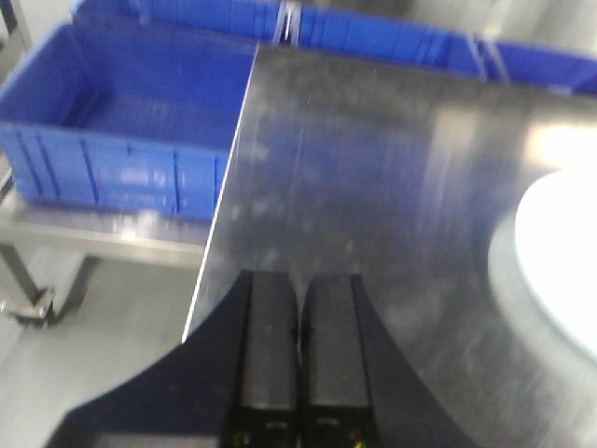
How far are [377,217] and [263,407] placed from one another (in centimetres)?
26.5

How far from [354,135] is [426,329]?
179 mm

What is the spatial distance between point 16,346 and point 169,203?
1.891 feet

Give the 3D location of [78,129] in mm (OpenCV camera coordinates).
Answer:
(-427, -148, 949)

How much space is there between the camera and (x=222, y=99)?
1.017 m

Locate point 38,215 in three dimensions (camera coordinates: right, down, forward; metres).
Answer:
(-0.420, 0.021, 0.786)

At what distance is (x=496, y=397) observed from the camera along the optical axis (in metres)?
0.255

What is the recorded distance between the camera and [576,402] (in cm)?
26.0

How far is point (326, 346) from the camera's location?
9.0 cm

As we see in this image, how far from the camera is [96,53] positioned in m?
0.953

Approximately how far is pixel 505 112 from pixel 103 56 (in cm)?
80.2

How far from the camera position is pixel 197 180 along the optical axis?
0.755m

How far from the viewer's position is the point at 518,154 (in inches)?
16.15

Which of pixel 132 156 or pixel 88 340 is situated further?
pixel 88 340

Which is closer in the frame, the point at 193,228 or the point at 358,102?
the point at 358,102

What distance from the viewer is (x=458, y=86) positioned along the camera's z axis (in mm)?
475

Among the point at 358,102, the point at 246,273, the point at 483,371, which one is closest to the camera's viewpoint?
the point at 246,273

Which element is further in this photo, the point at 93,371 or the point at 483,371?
the point at 93,371

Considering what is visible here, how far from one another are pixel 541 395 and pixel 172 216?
66.5 cm

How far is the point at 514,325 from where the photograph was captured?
288mm

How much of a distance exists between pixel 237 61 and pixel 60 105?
358mm

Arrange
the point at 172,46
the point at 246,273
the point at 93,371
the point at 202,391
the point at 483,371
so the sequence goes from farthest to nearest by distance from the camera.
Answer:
the point at 93,371 > the point at 172,46 > the point at 483,371 > the point at 246,273 > the point at 202,391

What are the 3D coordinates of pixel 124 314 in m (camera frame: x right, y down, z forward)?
(-0.404, 0.272, 1.144)
